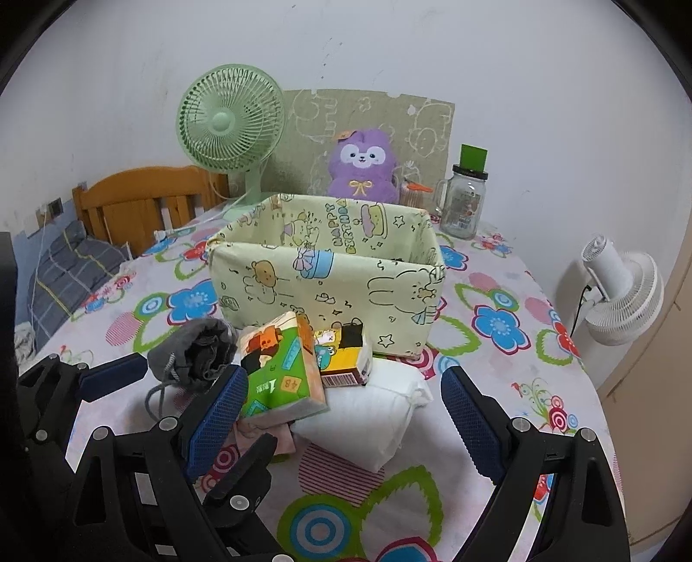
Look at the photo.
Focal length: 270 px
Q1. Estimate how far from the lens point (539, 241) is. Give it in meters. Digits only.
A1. 0.576

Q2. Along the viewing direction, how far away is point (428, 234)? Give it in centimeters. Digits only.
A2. 24.3

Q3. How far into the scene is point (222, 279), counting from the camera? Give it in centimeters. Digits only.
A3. 21.4

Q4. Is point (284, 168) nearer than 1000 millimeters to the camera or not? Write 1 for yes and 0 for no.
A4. 1

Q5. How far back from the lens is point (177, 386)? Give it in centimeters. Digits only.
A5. 17.9

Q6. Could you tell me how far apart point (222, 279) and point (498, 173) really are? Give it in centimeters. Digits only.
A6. 62.7

